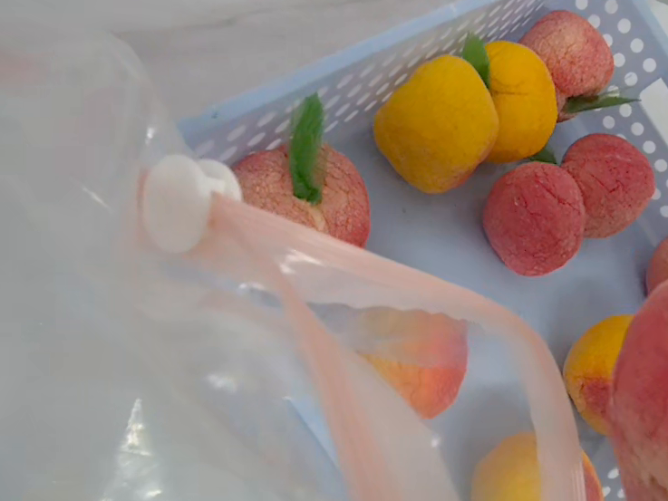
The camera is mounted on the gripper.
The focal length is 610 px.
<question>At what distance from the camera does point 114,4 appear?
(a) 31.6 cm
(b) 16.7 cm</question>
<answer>(a) 31.6 cm</answer>
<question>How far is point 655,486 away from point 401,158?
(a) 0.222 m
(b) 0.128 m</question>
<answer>(a) 0.222 m</answer>
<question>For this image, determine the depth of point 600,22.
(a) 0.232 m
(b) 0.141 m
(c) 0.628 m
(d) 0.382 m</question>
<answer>(d) 0.382 m</answer>
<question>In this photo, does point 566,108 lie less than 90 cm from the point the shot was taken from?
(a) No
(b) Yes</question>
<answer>(b) Yes</answer>
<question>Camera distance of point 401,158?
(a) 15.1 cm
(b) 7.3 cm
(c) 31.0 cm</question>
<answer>(c) 31.0 cm</answer>
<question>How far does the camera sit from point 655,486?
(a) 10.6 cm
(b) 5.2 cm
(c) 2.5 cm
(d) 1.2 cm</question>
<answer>(a) 10.6 cm</answer>
